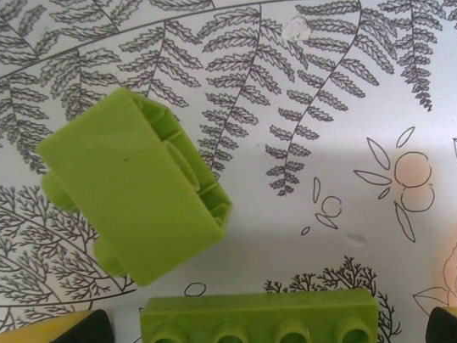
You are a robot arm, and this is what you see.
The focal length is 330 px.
Prompt: If the flat lime brick located at (259, 334) were pushed directly away from the tipped brick located at (132, 199), would it move to the left or right in the image?
Response: right

Prompt: In a mirror-image copy of this photo, is the tipped brick located at (132, 199) to the right or left of the flat lime brick located at (259, 334)?
Response: right

Prompt: Which of the flat lime brick located at (259, 334) or the tipped brick located at (132, 199) leaves more empty space between itself and the top of the image?
Response: the flat lime brick

